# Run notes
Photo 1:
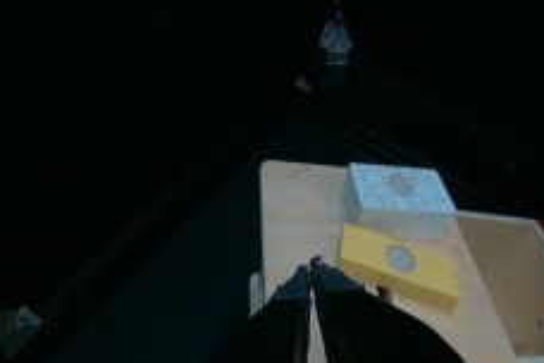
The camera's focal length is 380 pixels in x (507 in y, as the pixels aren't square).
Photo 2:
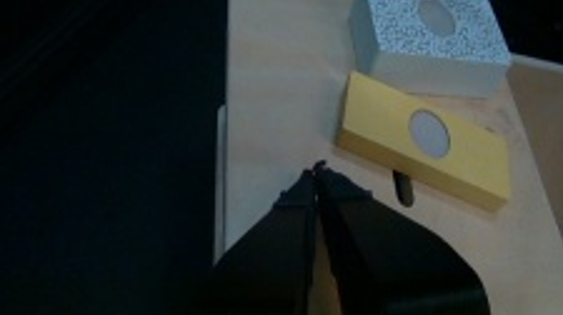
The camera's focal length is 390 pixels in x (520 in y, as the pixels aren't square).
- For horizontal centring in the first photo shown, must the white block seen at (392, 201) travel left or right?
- Left
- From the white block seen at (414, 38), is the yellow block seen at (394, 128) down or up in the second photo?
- Down
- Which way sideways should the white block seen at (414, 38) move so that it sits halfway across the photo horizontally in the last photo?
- Left
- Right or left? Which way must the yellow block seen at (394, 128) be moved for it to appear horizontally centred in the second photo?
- Left
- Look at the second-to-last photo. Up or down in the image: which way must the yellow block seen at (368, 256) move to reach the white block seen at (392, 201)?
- Up
